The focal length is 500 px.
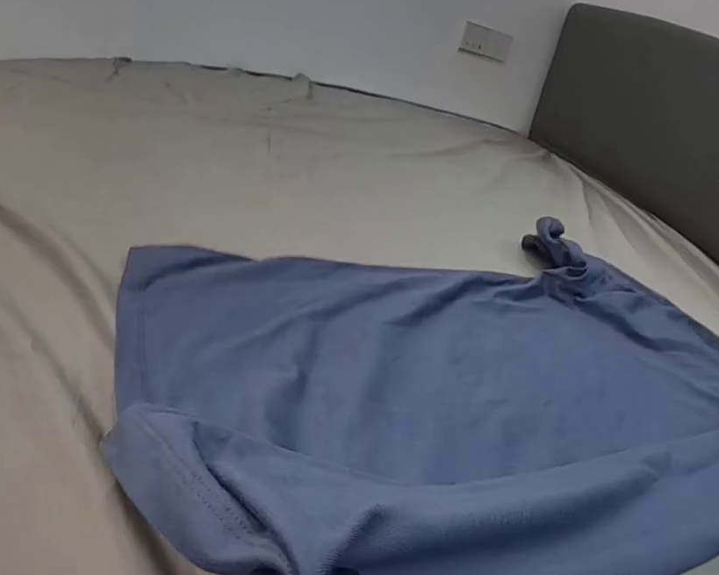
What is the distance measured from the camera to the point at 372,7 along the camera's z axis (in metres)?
1.306

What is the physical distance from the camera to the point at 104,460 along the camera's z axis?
229mm

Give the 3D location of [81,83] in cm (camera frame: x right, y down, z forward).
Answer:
(-56.9, -45.3, 90.2)

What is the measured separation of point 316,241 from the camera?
504 mm

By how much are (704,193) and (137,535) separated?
49.17 inches

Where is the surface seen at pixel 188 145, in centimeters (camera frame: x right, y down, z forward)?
(-23.9, -21.0, 67.6)

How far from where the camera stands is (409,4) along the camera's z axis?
132.8 centimetres

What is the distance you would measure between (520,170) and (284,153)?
1.881 ft

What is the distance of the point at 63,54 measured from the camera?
1116 millimetres

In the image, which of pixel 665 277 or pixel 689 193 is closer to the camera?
pixel 665 277

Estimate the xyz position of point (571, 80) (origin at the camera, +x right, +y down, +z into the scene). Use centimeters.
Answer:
(66.5, -65.5, 141.2)

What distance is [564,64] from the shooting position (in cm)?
144.5

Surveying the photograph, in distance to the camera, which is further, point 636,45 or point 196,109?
point 636,45

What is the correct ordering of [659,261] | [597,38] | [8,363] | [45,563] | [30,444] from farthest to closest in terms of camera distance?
[597,38] > [659,261] > [8,363] > [30,444] > [45,563]

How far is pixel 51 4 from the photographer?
1029 millimetres

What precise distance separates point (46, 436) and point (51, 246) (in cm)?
21.7

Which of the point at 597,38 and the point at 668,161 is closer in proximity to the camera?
the point at 668,161

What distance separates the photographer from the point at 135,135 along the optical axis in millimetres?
672

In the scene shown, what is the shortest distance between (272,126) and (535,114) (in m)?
1.097

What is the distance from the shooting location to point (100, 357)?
291mm

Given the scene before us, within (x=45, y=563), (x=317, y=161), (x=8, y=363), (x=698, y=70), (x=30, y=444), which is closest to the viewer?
(x=45, y=563)

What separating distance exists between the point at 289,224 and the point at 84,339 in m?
0.268

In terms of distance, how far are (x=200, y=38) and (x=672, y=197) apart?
1269 mm
